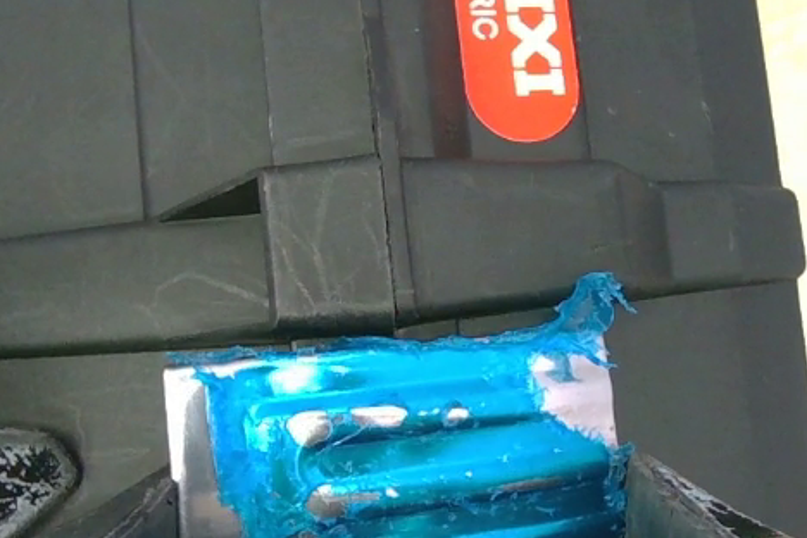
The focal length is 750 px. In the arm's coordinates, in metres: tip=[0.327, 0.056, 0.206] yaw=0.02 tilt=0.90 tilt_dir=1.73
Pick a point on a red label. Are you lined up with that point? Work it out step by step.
Red label: at (514, 19)
Where the gripper would land if it went straight down: (425, 481)
Error right in the image ~ 0.018 m
Error up in the image ~ 0.098 m
Image right, in the arm's axes = (cos(yaw), sin(yaw)) = (cos(0.02), sin(0.02)) = (1.000, 0.020)
Image up, in the arm's axes = (-sin(yaw), cos(yaw)) = (-0.020, 1.000)
Move = error right * image right + error up * image up = 0.018 * (1.000, 0.020) + 0.098 * (-0.020, 1.000) = (0.016, 0.098) m
Target = tip + move = (0.327, 0.056) + (0.016, 0.098) = (0.343, 0.154) m
Distance to move = sqrt(0.016**2 + 0.098**2) = 0.099 m
Lined up (within 0.02 m)? 0.099 >= 0.02, so no
